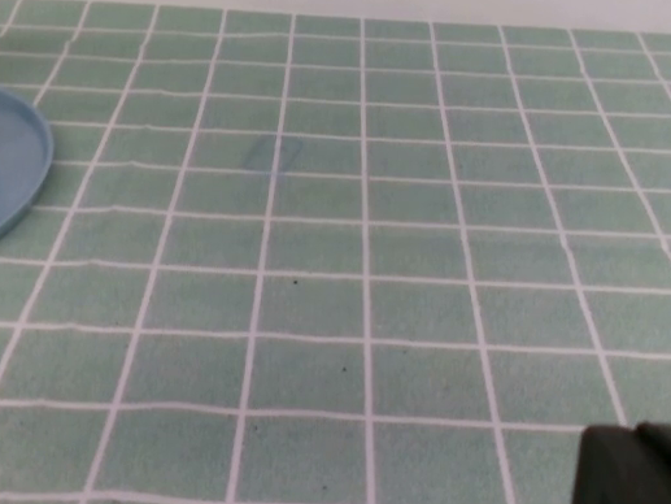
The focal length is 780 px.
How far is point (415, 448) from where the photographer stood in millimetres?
297

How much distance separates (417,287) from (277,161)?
120 mm

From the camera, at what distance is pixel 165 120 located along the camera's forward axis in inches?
18.09

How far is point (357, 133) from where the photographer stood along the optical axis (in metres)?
0.463

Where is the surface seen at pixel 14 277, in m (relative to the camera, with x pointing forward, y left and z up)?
(0.355, 0.146, -0.012)

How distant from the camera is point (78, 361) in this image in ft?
1.050

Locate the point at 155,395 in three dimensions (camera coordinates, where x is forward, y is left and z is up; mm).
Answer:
(309, 71, -57)

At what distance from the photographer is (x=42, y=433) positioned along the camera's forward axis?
29.3cm

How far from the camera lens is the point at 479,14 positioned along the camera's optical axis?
0.571m

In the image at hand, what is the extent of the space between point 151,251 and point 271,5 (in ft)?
0.876

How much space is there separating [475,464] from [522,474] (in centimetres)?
1.7

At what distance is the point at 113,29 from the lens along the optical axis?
539mm

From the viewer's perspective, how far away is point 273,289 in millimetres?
359

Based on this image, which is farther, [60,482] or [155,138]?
[155,138]

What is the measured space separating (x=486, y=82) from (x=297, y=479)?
1.054 ft

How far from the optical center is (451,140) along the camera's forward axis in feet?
1.514

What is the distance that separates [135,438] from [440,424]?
0.383ft

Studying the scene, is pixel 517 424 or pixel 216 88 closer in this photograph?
pixel 517 424

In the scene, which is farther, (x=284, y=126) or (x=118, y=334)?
(x=284, y=126)

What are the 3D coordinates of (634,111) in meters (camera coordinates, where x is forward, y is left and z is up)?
(0.498, -0.185, 0.088)

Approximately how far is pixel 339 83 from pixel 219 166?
0.117 metres
